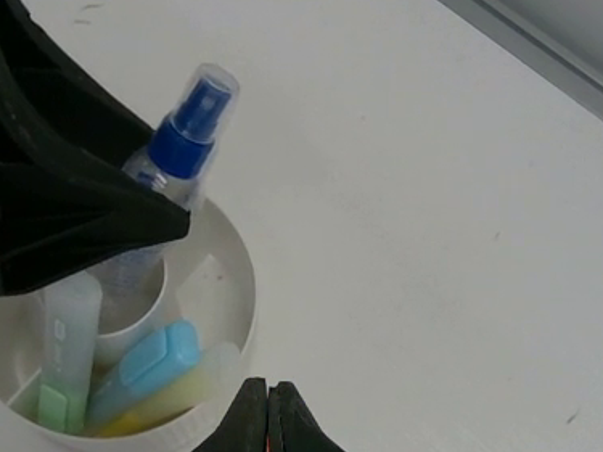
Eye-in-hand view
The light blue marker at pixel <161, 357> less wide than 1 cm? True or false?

false

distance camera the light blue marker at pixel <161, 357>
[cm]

I'd say 27.3 cm.

